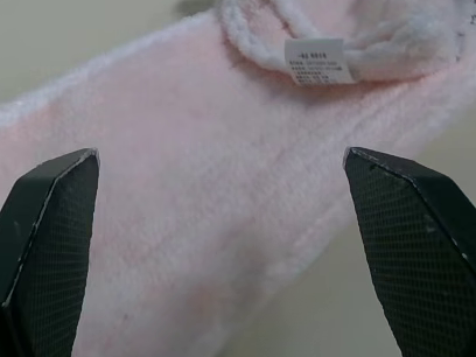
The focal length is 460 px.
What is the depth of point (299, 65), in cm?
16.9
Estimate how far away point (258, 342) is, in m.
0.115
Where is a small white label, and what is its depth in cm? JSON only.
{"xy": [320, 61], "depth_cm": 16.4}
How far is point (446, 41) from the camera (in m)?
0.154
